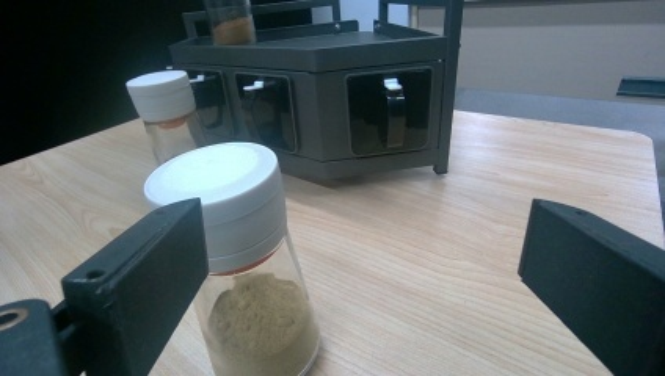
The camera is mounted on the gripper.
object width the round cap located at (160, 90)	0.05 m
